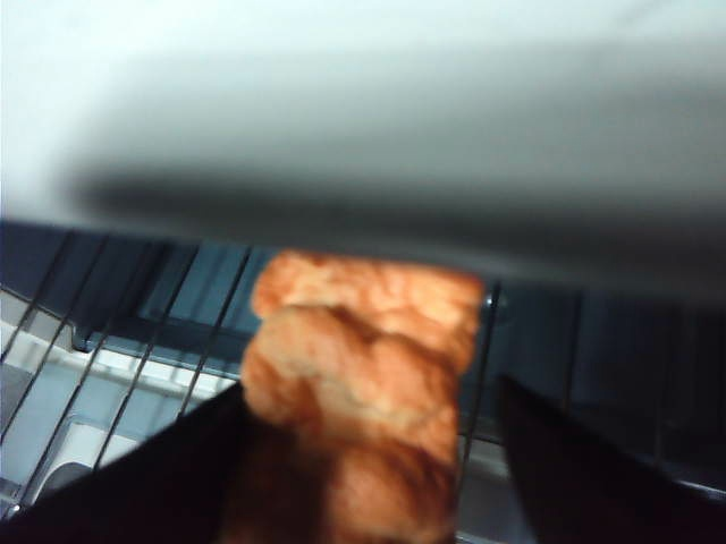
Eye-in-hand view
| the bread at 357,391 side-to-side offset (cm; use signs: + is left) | 0.4 |
